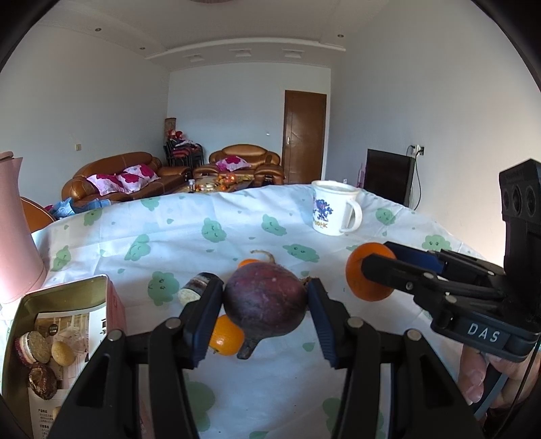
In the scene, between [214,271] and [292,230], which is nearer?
[214,271]

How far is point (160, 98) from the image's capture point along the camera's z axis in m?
3.324

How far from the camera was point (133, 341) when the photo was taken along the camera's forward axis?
0.064 meters

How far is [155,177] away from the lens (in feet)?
9.028

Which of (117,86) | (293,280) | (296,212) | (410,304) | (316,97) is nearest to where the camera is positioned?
(293,280)

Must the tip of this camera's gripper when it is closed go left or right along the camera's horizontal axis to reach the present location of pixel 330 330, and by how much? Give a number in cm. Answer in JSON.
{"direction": "right", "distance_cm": 2.7}

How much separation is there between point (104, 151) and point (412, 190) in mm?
3724

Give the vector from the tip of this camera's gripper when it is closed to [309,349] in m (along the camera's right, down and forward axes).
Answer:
(0.043, 0.079, 0.040)

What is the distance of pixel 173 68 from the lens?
3166 millimetres

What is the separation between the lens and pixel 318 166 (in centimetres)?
420.6

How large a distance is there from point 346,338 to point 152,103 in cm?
458.8

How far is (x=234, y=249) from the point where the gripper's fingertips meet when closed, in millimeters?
215

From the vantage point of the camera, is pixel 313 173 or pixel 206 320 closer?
pixel 206 320

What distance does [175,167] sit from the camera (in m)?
3.290

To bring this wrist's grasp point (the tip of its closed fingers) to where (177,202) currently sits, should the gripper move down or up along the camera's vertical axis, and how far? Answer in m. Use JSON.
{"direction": "up", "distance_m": 0.092}

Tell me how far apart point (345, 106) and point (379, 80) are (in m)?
1.272

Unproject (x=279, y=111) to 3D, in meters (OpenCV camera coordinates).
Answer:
(0.312, -2.463, 3.744)

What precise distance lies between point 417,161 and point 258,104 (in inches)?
136.68

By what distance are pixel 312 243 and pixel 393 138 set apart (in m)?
1.880

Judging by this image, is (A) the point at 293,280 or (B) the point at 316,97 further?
(B) the point at 316,97

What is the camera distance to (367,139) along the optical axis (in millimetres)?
2140

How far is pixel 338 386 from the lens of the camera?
0.131 meters

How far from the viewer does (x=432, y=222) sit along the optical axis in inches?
13.64

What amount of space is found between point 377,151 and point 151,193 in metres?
2.562

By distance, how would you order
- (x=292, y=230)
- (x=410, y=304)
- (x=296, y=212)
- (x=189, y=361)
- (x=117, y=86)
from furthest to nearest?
(x=117, y=86) > (x=296, y=212) > (x=292, y=230) > (x=410, y=304) > (x=189, y=361)

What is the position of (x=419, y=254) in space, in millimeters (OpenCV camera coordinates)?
(125, 19, 131)

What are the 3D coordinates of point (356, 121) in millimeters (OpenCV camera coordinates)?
(1302, -1555, 2420)
